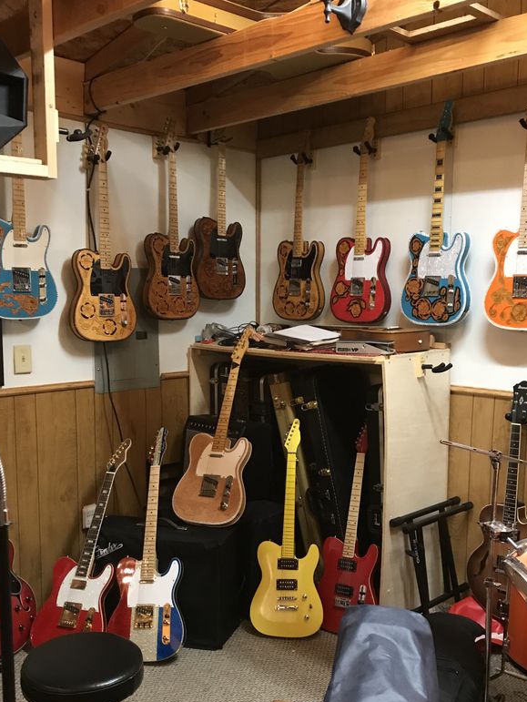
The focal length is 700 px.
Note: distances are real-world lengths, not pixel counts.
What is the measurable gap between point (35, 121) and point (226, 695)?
6.51 feet

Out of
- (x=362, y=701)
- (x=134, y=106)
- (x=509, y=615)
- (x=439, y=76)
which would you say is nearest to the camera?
(x=362, y=701)

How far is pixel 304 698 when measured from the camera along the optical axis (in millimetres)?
2406

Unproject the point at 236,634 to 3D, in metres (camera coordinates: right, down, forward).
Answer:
(-0.11, 1.18, 2.88)

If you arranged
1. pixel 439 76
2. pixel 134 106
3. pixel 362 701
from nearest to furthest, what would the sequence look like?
1. pixel 362 701
2. pixel 439 76
3. pixel 134 106

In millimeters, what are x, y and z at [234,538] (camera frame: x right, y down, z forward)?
(-121, 779, 2880)

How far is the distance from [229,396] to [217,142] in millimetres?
1311

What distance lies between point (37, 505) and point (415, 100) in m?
2.41

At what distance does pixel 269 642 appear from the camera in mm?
2816

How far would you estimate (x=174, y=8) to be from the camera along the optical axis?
2381 millimetres

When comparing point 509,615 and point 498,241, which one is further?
point 498,241

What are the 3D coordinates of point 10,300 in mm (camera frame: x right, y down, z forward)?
(-1012, -203, 2793)

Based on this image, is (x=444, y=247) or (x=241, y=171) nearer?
(x=444, y=247)

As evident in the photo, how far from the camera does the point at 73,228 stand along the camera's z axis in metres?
3.06

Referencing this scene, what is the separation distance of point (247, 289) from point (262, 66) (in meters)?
1.40

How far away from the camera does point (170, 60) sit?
9.03ft

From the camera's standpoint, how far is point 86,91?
308 centimetres

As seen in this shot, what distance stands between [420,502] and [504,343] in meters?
0.74

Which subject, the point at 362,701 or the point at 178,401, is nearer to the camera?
the point at 362,701

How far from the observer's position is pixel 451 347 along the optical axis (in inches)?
122

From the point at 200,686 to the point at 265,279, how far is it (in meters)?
2.09

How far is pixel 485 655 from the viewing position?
7.11 feet

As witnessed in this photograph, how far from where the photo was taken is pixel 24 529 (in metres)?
2.93
